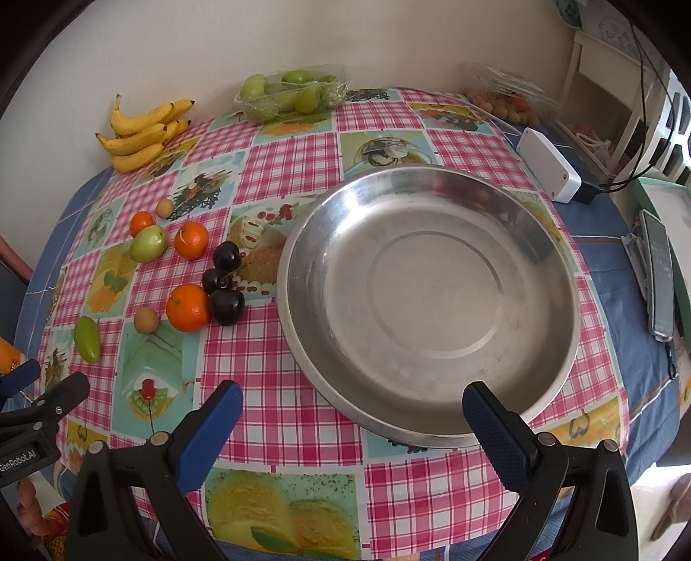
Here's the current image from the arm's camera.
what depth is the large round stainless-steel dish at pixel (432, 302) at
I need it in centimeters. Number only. 19.9
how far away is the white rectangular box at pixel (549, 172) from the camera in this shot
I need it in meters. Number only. 0.235
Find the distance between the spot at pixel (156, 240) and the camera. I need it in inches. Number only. 8.6
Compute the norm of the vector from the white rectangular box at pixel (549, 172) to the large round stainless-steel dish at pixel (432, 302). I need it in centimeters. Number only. 25.5
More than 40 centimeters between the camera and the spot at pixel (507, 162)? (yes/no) no
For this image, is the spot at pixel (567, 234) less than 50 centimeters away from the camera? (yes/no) yes
